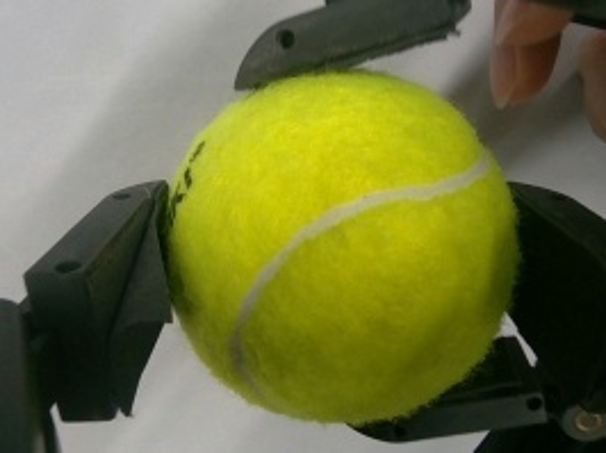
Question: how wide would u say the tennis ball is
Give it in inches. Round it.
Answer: Approximately 2 inches

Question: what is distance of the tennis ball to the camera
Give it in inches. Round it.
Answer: Approximately 3 inches

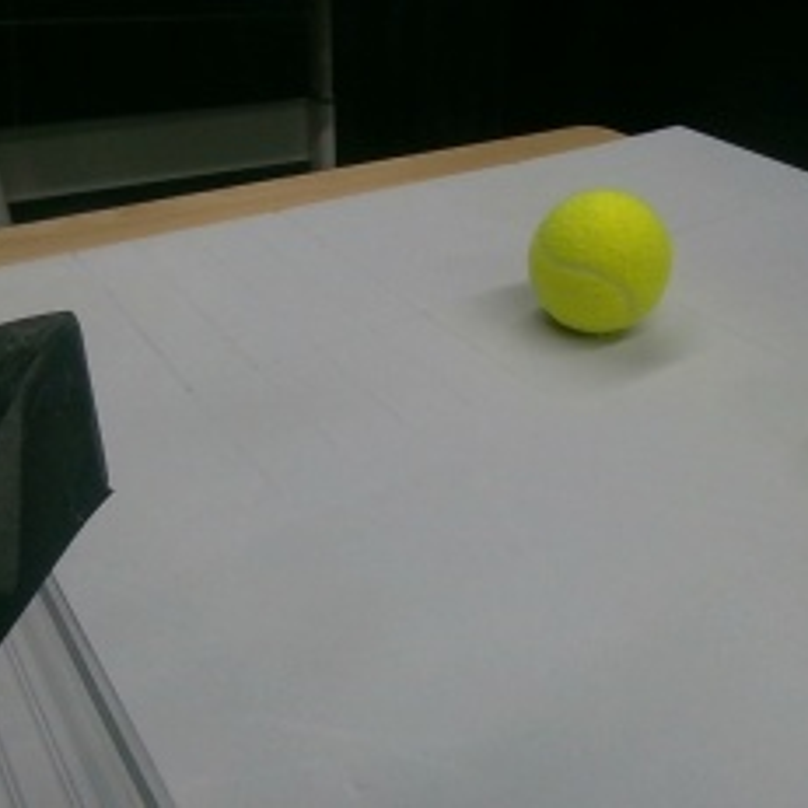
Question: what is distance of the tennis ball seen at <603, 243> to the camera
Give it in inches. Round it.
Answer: Approximately 13 inches

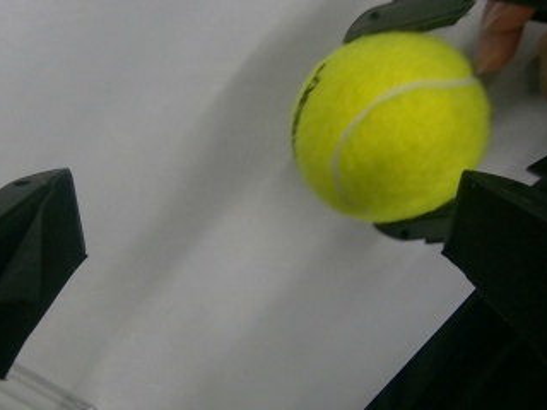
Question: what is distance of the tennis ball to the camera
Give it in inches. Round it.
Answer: Approximately 4 inches

